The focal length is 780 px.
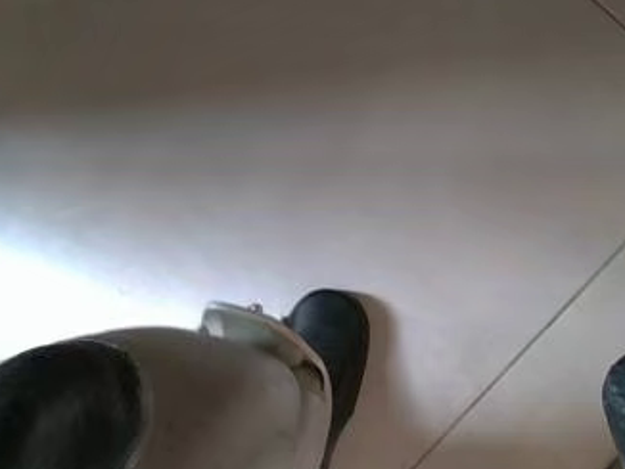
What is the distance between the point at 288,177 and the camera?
0.625 m

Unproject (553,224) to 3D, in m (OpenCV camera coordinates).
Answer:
(0.189, -0.007, 0.604)

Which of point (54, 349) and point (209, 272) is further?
point (209, 272)

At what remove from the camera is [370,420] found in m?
0.614

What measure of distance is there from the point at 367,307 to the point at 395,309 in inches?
0.90

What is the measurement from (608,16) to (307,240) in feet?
0.960

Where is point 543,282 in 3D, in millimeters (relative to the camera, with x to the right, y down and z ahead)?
(182, 38, 603)

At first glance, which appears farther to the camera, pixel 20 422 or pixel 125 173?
pixel 125 173

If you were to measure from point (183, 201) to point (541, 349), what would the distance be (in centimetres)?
30.9

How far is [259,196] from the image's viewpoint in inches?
24.66

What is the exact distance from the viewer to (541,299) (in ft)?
1.976

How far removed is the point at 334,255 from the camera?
620 millimetres

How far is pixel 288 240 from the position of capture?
2.044ft

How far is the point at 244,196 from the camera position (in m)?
0.628

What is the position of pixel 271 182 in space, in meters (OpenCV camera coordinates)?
(-0.032, -0.040, 0.626)

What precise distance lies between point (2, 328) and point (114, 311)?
0.097m

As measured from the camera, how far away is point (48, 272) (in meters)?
0.641

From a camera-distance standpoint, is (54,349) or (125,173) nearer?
(54,349)

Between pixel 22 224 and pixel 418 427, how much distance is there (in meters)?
0.366

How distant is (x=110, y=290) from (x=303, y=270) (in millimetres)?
161

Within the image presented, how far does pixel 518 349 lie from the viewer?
1.974 feet
